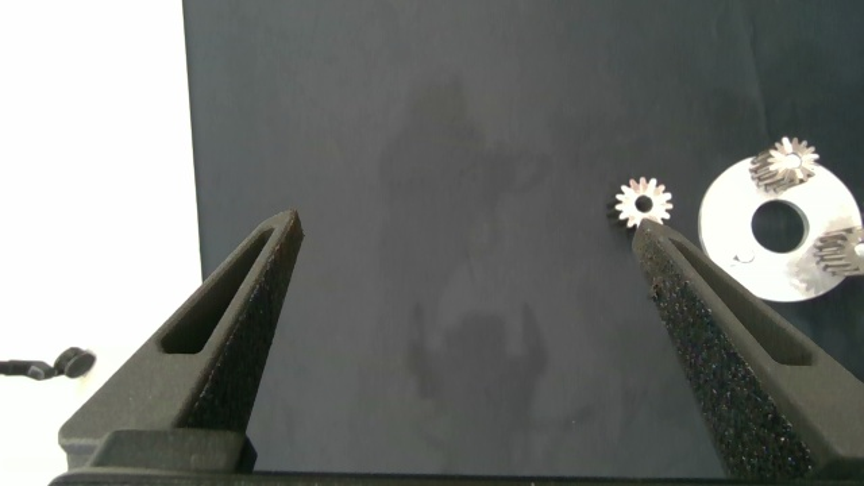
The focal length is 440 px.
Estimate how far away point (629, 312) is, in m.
0.419
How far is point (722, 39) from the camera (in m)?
0.441
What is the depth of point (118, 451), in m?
0.062
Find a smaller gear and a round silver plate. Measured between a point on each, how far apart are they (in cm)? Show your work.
Smaller gear: pixel (643, 197), depth ~ 40.8 cm
Round silver plate: pixel (785, 277), depth ~ 40.0 cm
Difference in the image plane ~ 14.8 cm
Depth difference = 40.8 - 40.0 = 0.8 cm
Straight-line distance = sqrt(difference in the image plane**2 + depth difference**2) = sqrt(14.8**2 + 0.8**2) = 14.8 cm
